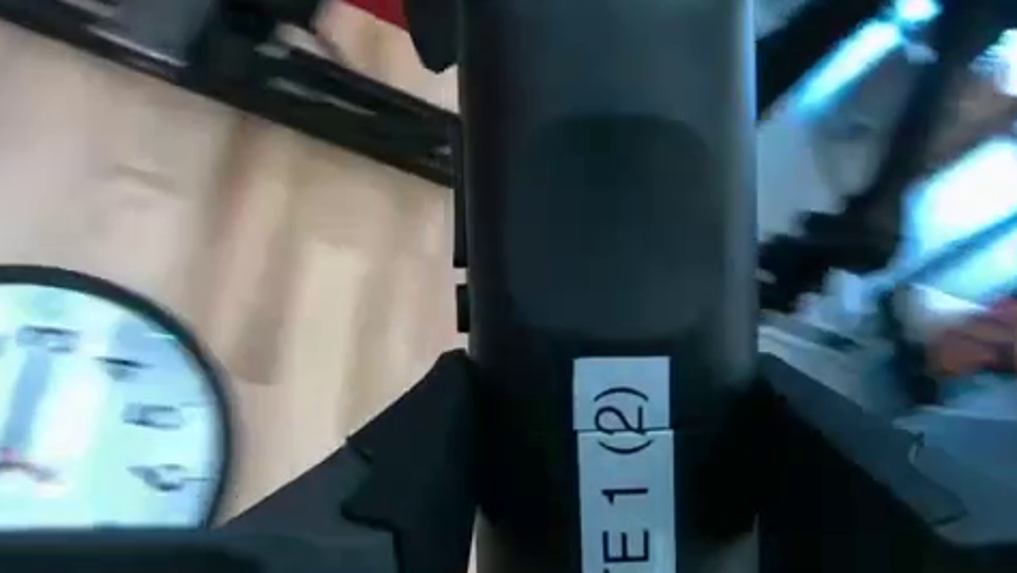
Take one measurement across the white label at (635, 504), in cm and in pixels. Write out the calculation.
Actual span ≈ 1.2 cm
Opposite edges: (580, 507), (675, 503)
Apparent span = √((675 − 580)² + (507 − 503)²) = 95 px
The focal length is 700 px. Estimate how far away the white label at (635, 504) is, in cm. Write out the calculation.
Distance from the camera = focal length × actual span / apparent span = 700 × 1.2 / 95 = 8.8 cm
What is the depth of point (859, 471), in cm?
6.9
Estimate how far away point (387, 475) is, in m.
0.067
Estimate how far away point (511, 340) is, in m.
0.088
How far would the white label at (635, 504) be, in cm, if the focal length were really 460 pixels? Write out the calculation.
Distance from the camera = focal length × actual span / apparent span = 460 × 1.2 / 95 = 5.8 cm
